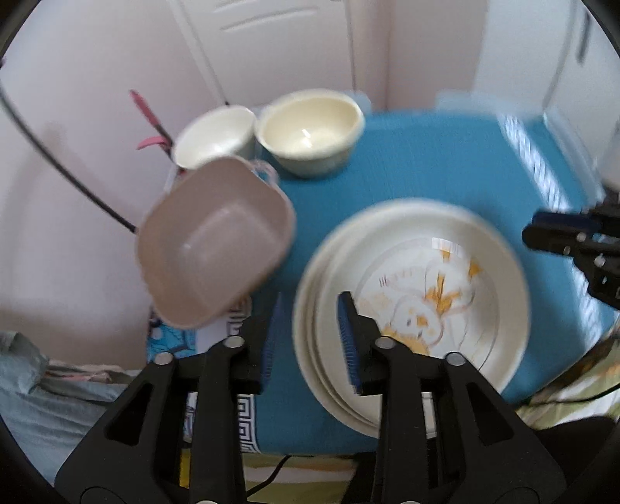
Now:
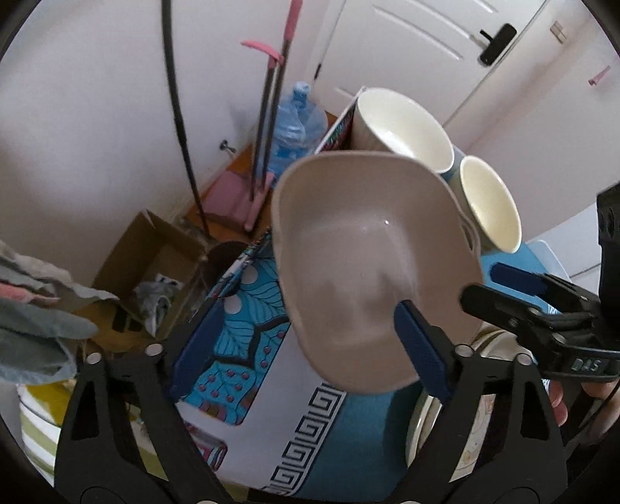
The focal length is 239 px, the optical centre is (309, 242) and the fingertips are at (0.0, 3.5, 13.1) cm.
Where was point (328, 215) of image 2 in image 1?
[194, 231]
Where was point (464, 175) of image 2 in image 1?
[268, 129]
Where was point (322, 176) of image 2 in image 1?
[166, 219]
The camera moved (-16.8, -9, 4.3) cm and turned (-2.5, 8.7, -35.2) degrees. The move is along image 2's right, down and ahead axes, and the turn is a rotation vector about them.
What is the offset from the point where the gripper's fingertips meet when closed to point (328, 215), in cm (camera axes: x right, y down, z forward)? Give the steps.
Match in image 1: (194, 231)
Lens distortion: too large to triangulate
Depth by eye ≈ 18.9 cm
Right of the camera = (x - centre x) × depth / focal length = (328 - 309) × 18.9 / 239 = 1.5 cm
Down from the camera = (y - centre y) × depth / focal length = (215 - 242) × 18.9 / 239 = -2.1 cm
From the fingertips = (right, down, depth) - fingertips = (1.5, -2.1, 18.9) - (0.0, 3.5, 13.1) = (1.5, -5.6, 5.8) cm
Between the fingers? no
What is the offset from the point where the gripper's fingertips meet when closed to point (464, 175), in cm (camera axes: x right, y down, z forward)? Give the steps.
Match in image 1: (268, 129)
Lens distortion: too large to triangulate
Depth by eye ≈ 23.7 cm
Right of the camera ≈ 18.8 cm
Down from the camera ≈ -8.2 cm
From the fingertips = (right, down, depth) - fingertips = (18.8, -8.2, 23.7) - (0.0, 3.5, 13.1) = (18.8, -11.7, 10.6) cm
Between the fingers? no
